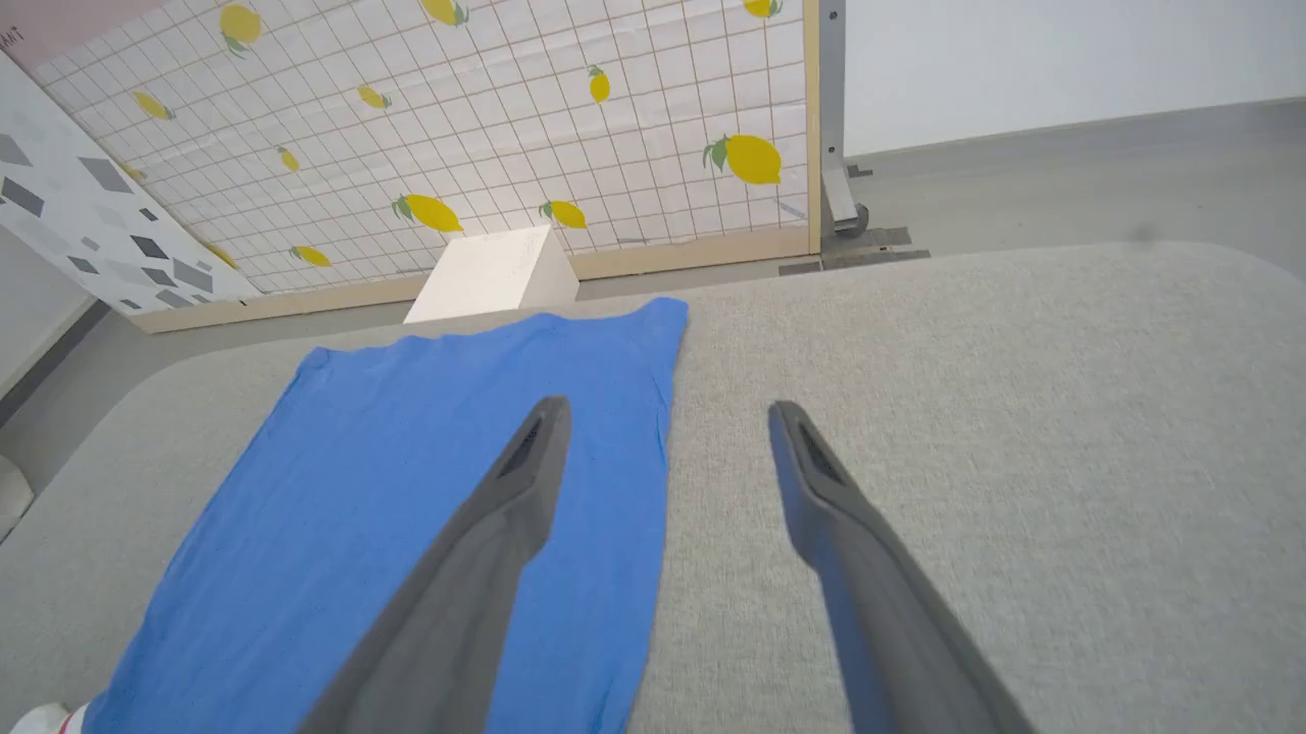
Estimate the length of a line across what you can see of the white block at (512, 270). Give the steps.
True size ≈ 26.4 cm
Edge pixels: (425, 283), (568, 262)
Size in pixels = sqrt((568 - 425)^2 + (283 - 262)^2) = 145 px
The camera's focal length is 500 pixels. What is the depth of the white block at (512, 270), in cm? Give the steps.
Depth = focal length * true size / size in pixels = 500 * 26.4 / 145 = 91.0 cm
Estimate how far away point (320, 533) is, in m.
0.32
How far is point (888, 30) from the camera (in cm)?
79.8
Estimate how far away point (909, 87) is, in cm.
85.8
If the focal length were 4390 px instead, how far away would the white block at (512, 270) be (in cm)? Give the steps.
Depth = focal length * true size / size in pixels = 4390 * 26.4 / 145 = 799.3 cm
